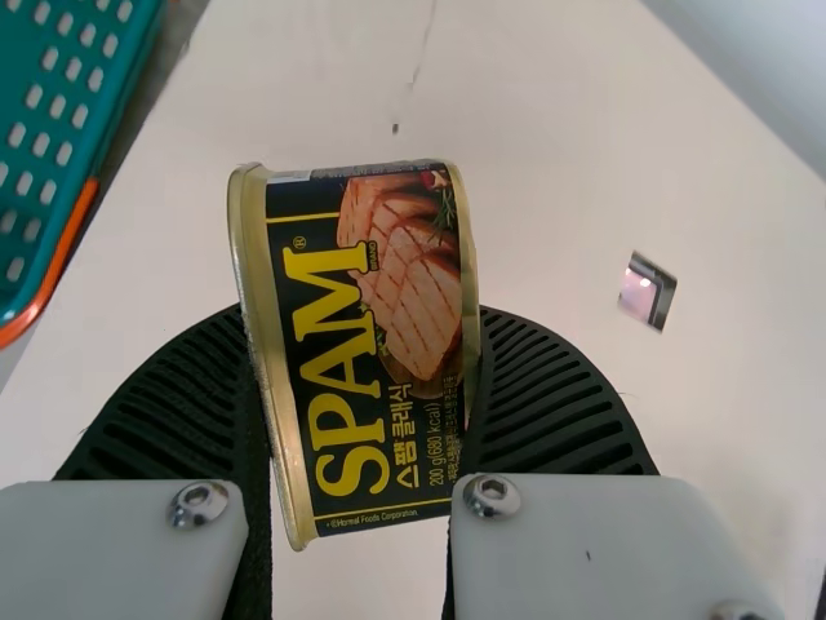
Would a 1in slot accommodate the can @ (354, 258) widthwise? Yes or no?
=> No.
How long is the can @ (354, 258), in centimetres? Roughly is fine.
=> 8
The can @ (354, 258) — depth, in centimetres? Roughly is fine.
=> 10
